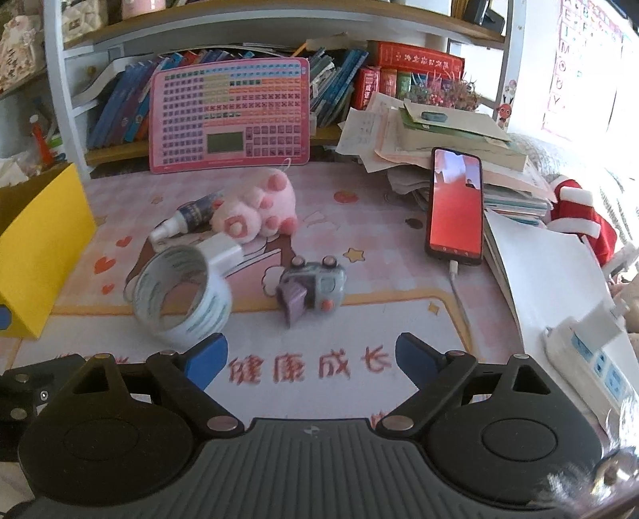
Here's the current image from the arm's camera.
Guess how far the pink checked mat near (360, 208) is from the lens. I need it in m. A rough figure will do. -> 0.43 m
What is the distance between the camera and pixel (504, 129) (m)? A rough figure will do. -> 0.49 m
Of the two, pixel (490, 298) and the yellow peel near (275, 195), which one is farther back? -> No yellow peel in view
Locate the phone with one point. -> (455, 208)
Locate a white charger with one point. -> (224, 250)
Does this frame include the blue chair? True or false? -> False
